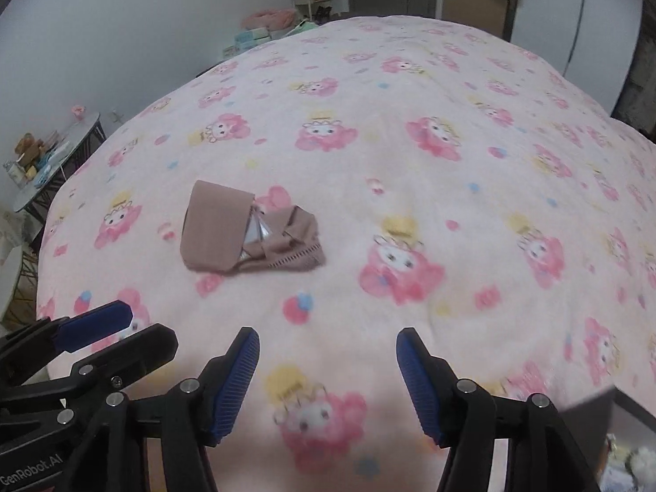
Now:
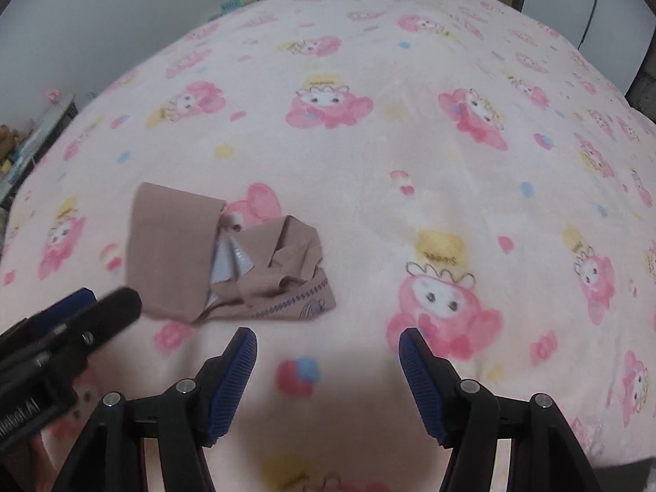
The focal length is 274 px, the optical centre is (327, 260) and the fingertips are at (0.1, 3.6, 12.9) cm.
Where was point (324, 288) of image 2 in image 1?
[318, 249]
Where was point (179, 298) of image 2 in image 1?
[219, 256]
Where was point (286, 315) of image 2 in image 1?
[292, 266]
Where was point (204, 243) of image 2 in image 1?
[240, 220]
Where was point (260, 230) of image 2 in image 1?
[277, 213]
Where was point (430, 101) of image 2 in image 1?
[399, 128]
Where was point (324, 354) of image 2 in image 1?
[316, 291]
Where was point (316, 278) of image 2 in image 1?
[313, 242]
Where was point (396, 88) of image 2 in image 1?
[374, 120]
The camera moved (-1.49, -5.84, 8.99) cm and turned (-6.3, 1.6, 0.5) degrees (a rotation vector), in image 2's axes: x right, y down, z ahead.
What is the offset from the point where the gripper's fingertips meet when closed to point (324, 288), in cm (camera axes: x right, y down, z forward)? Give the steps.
Same point in image 1: (318, 249)
Lens distortion: small
With the camera's turn undone = (318, 249) rotated by (6.3, -1.6, -0.5) degrees = (310, 219)
Shift in y = 219 - 288 = -69 px
Pixels from centre = 219 - 260 = -41 px
Depth = (focal length × move down - pixels from centre × move ahead) / shift = (274 × (-5.84) - (-41) × 8.99) / (-69) = (-1600.16 - (-368.59)) / (-69) = -1231.57 / (-69) = 17.8 cm
Right of the camera = (x - centre x) × depth / focal length = (324 - 327) × 17.8 / 274 = -0.2 cm
Down from the camera = (y - centre y) × depth / focal length = (288 - 260) × 17.8 / 274 = 1.8 cm
Offset = (right, down, depth) - fingertips = (-0.2, 1.8, 17.8) - (0.1, 3.6, 12.9) = (-0.3, -1.8, 4.9) cm
Would the fingertips close on that exact spot? no
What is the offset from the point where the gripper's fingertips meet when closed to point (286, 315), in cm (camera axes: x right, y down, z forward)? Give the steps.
Same point in image 1: (292, 266)
Lens distortion: small
With the camera's turn undone = (292, 266) rotated by (6.3, -1.6, -0.5) degrees = (284, 236)
Shift in y = 236 - 315 = -79 px
Pixels from centre = 236 - 260 = -24 px
Depth = (focal length × move down - pixels from centre × move ahead) / shift = (274 × (-5.84) - (-24) × 8.99) / (-79) = (-1600.16 - (-215.76)) / (-79) = -1384.4 / (-79) = 17.5 cm
Right of the camera = (x - centre x) × depth / focal length = (286 - 327) × 17.5 / 274 = -2.6 cm
Down from the camera = (y - centre y) × depth / focal length = (315 - 260) × 17.5 / 274 = 3.5 cm
Offset = (right, down, depth) - fingertips = (-2.6, 3.5, 17.5) - (0.1, 3.6, 12.9) = (-2.7, -0.1, 4.6) cm
Would the fingertips close on that exact spot? no
